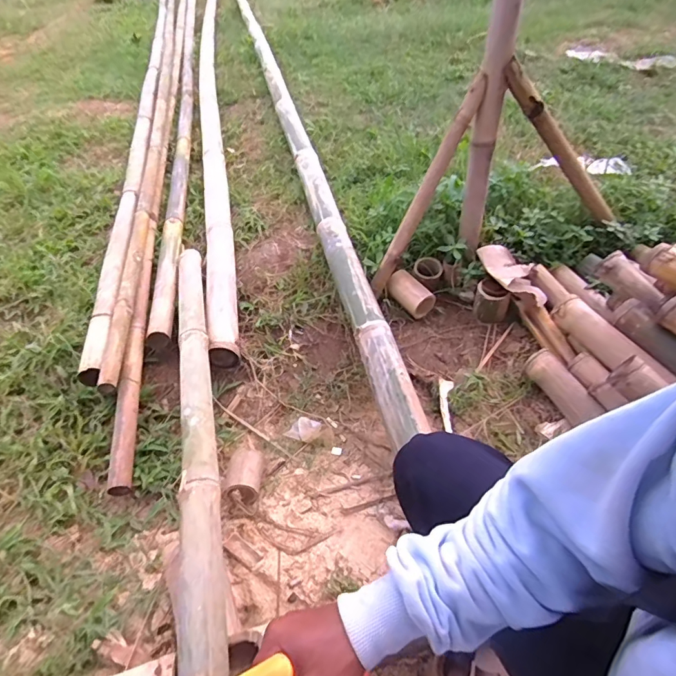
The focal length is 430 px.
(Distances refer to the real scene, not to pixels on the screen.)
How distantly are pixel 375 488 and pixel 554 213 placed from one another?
84.1 centimetres

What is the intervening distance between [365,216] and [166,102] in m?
1.30

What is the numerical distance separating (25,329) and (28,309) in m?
0.06

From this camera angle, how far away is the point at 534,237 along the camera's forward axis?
111.4 centimetres

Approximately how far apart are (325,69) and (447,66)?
0.58m

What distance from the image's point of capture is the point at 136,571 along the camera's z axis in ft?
2.45

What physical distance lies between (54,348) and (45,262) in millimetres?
308

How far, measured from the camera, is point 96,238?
4.348ft

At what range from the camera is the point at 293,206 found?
138.5cm

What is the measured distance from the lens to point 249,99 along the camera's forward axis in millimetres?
1987

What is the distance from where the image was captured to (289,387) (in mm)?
1024

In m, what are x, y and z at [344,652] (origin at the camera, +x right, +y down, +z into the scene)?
(0.005, 0.251, 0.340)

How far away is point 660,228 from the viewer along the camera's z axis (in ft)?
3.57

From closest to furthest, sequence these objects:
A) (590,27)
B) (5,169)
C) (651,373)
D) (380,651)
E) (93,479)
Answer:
(380,651) → (651,373) → (93,479) → (5,169) → (590,27)

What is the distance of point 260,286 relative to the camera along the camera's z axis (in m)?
1.21

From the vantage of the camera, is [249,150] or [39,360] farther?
[249,150]

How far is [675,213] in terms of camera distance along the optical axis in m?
1.11

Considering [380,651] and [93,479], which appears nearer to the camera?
[380,651]

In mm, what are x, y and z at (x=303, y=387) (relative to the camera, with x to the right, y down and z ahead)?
(-83, 118, 1020)

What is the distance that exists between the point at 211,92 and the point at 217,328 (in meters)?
1.67

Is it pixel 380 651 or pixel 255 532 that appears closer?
pixel 380 651

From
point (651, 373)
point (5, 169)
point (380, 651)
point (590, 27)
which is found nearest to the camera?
point (380, 651)

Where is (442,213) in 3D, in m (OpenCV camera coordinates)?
(0.279, -0.334, 1.143)
